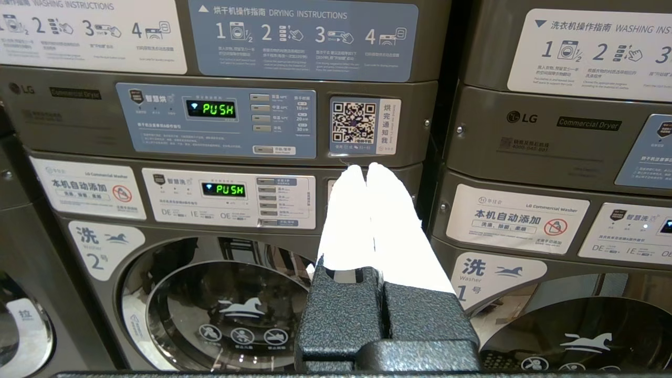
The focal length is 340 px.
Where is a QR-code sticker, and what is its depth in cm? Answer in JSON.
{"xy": [362, 126], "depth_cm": 49.6}
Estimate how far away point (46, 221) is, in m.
0.677
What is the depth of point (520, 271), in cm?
58.5
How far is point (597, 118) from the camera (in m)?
0.441
